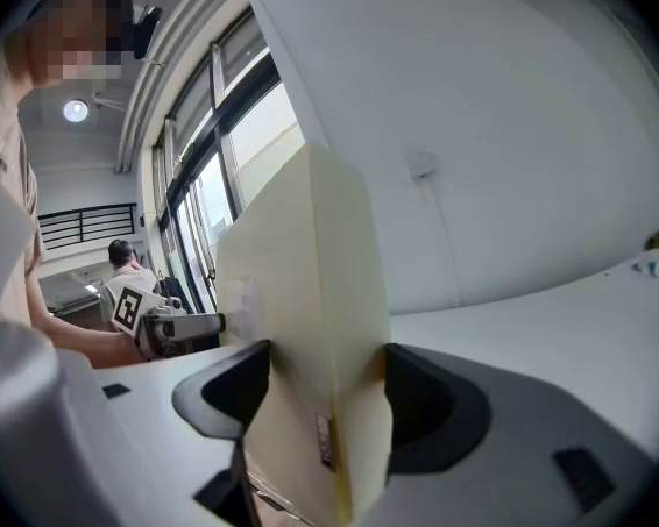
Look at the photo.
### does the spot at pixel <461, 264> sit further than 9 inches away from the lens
yes

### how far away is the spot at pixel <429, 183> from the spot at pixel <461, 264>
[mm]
Close to 296 millimetres.

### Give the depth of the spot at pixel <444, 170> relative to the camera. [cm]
It's roughly 48 centimetres from the lens.

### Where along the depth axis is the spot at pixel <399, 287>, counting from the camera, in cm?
I'd estimate 63 centimetres.

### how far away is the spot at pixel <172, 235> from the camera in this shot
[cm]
About 205 centimetres from the camera.

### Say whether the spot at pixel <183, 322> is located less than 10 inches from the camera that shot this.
yes

